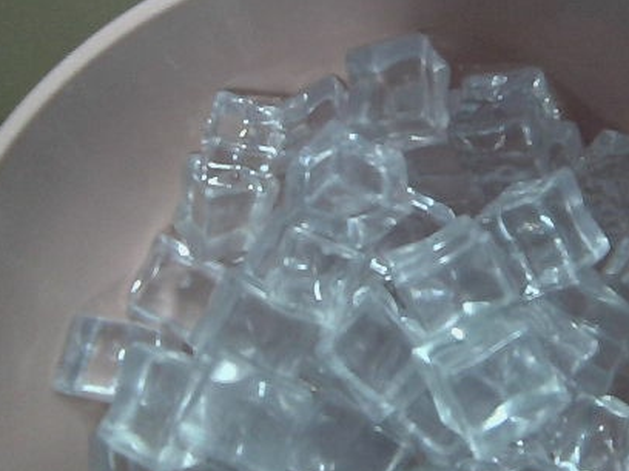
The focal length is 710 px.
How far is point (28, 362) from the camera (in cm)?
17.3
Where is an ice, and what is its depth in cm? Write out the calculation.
Pixel: (398, 76)
Edge pixels: (395, 38), (402, 146)
Size in the image = √((402 − 395)² + (146 − 38)²) = 108 px
True size ≈ 2.7 cm
Depth = focal length × true size ÷ size in the image = 710 × 2.7 ÷ 108 = 17.8 cm
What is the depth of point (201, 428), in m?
0.170
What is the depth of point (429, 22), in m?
0.168
